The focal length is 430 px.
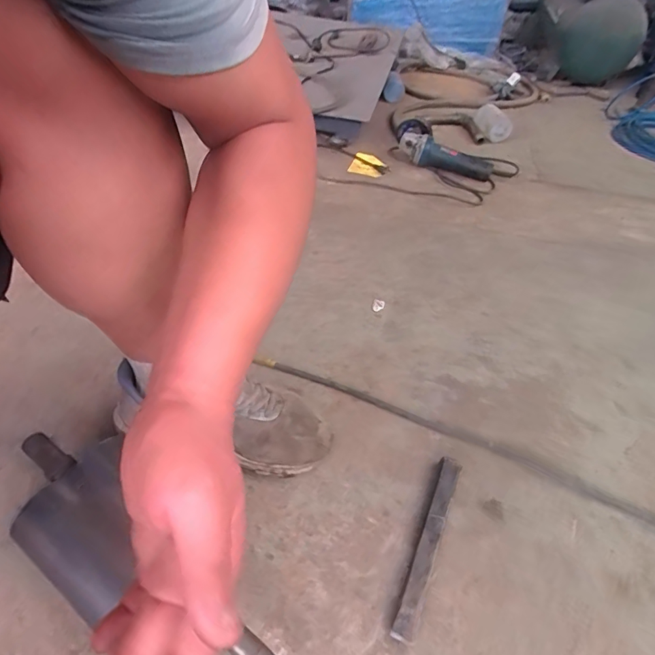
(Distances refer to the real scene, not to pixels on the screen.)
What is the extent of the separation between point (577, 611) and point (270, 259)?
0.56m

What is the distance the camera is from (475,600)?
51.4 centimetres

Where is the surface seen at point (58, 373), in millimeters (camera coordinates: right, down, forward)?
(-437, 75, 698)

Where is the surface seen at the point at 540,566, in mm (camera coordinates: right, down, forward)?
(272, 306, 549)

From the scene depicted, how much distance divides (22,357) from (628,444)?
98.7cm

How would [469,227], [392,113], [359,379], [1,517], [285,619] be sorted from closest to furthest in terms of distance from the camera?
[285,619], [1,517], [359,379], [469,227], [392,113]

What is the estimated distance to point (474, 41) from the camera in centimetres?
176.5

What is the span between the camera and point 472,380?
0.74 m

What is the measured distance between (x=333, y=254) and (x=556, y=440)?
1.816 ft

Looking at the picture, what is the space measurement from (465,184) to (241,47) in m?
1.06

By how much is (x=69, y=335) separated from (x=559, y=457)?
828 mm

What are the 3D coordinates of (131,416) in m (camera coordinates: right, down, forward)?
(-0.257, 0.116, 0.561)

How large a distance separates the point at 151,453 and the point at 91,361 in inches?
23.20

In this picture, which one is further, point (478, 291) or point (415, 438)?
point (478, 291)

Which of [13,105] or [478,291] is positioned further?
[478,291]

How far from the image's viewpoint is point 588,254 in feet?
3.24

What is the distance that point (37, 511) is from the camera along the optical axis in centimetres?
47.5

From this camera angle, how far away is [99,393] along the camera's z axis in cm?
67.9

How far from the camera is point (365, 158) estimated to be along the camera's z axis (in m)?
1.26

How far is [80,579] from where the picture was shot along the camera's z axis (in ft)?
1.45

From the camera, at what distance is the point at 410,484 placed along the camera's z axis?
60.4 centimetres

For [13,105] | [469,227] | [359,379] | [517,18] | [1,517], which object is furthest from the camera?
[517,18]
